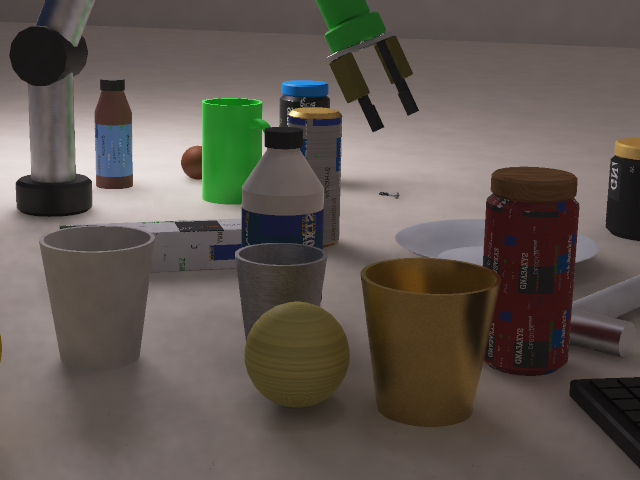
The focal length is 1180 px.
Comparing how far the ball near x=192, y=162 and the spot at x=394, y=339 are from the camera, the nearer is the spot at x=394, y=339.
The depth at the spot at x=253, y=65 is 2990 millimeters.
Relative to the camera, the cup near x=98, y=292 sits at a depth of 802 millimeters.
